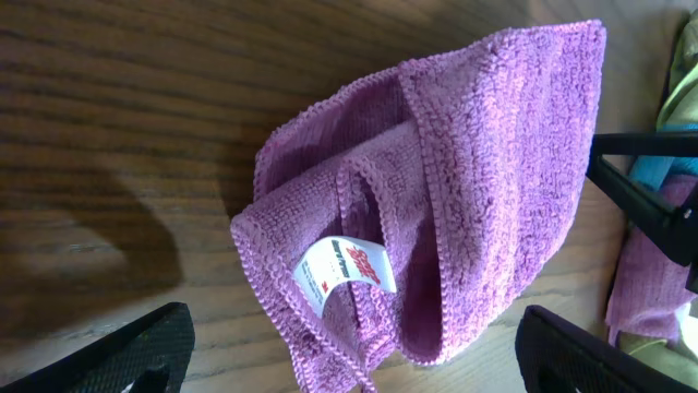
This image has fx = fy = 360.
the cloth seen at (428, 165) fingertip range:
4.9 centimetres.
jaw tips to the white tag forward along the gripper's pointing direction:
1.4 centimetres.
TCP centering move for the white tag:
Left by 0.2 centimetres, up by 1.1 centimetres.
